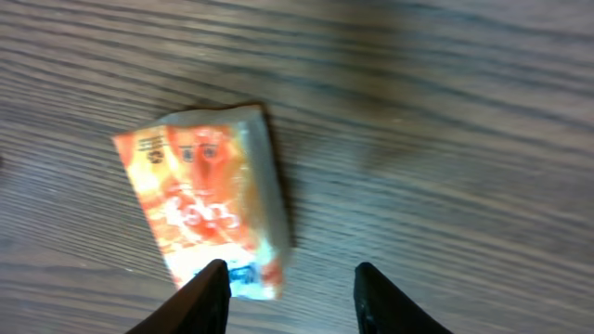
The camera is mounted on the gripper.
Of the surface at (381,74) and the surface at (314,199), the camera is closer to the surface at (381,74).
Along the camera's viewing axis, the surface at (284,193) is 13 centimetres out.
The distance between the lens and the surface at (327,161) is 12 centimetres.
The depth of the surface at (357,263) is 14 centimetres.
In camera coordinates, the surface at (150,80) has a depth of 12 centimetres.
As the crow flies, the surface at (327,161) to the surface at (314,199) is 2 centimetres.
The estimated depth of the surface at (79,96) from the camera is 13 centimetres.
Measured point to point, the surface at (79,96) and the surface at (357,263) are 15 centimetres apart.
